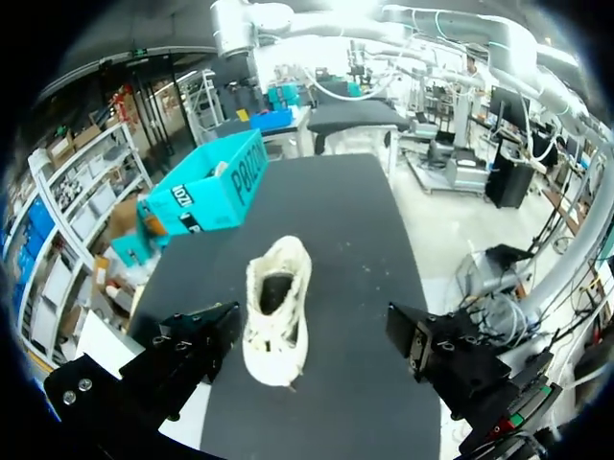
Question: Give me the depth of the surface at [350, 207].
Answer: About 51.6 cm.

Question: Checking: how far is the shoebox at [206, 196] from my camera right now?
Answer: About 45.0 cm.

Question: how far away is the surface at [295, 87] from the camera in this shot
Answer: About 171.2 cm.

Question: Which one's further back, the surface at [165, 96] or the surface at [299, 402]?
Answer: The surface at [165, 96].

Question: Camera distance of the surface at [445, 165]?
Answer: About 184.3 cm.

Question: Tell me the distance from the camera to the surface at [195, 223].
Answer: About 51.4 cm.

